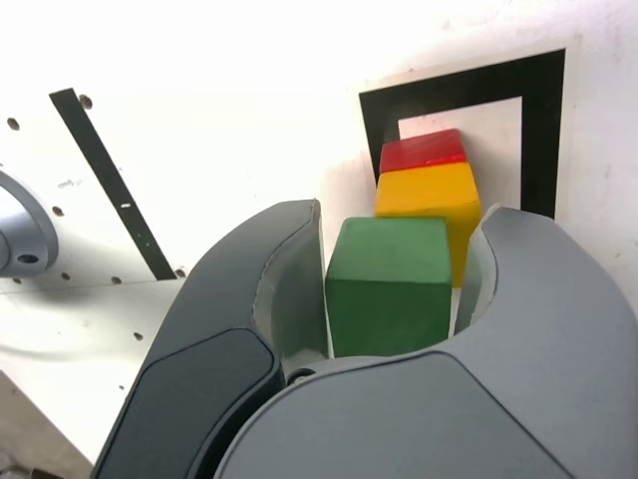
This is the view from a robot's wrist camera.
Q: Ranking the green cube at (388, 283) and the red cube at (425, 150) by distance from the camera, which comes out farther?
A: red cube
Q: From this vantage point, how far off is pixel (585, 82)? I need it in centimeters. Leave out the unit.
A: 18.3
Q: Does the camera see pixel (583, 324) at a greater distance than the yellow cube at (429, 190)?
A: no
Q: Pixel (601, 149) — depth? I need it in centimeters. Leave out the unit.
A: 19.8
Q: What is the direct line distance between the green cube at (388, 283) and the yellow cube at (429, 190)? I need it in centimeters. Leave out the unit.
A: 6.3
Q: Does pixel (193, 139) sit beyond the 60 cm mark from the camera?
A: no
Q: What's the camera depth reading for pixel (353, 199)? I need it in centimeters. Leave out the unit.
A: 24.1
